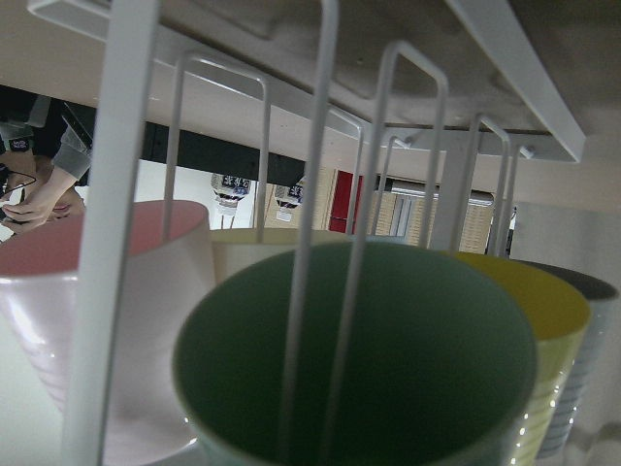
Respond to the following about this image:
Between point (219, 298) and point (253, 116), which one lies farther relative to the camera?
point (253, 116)

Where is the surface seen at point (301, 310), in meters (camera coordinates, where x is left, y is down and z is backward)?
(0.002, 0.019, -0.115)

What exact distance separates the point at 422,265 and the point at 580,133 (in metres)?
0.153

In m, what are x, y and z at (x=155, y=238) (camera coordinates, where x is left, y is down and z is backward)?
(0.053, 0.001, -0.155)

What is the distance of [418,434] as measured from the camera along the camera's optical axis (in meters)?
0.144

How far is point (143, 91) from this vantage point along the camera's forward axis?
0.101 m

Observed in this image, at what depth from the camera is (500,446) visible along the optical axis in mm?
71

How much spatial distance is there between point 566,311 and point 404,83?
0.113 metres

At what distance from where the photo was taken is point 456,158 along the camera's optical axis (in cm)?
27.9

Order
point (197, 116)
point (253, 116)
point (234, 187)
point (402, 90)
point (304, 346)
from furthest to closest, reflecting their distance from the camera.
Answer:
point (234, 187) > point (197, 116) > point (253, 116) > point (402, 90) > point (304, 346)

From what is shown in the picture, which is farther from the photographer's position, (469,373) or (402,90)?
(402,90)

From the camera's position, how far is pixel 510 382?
0.316ft

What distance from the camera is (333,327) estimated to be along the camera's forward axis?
143 millimetres

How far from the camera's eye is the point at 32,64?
0.307 metres

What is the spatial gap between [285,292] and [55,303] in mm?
65

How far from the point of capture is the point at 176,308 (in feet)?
0.489

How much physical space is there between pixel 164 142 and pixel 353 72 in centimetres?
43.1

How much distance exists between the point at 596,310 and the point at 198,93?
26.4 centimetres

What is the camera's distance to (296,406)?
14.4cm

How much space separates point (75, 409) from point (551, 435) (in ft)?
0.646

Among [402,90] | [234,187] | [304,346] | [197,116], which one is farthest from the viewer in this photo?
[234,187]

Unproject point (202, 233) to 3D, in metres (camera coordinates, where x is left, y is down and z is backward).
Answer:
(0.038, -0.001, -0.159)

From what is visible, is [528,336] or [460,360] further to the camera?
[460,360]
